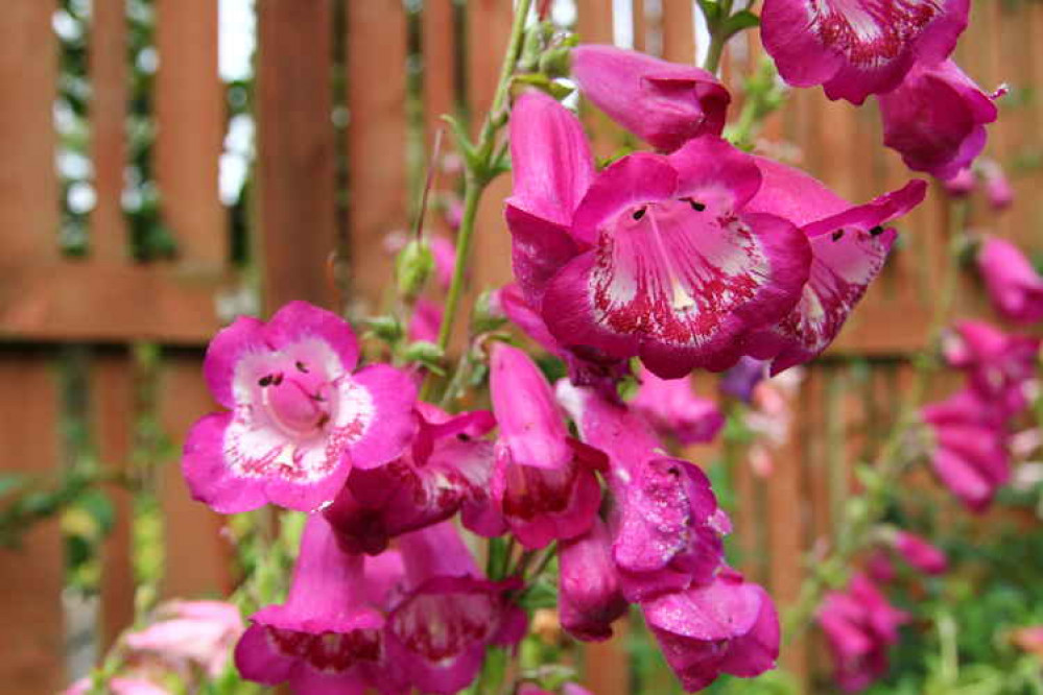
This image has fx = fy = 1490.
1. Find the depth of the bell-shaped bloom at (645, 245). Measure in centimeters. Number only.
25.9
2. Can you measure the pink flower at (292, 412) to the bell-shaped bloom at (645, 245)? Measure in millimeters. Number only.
73
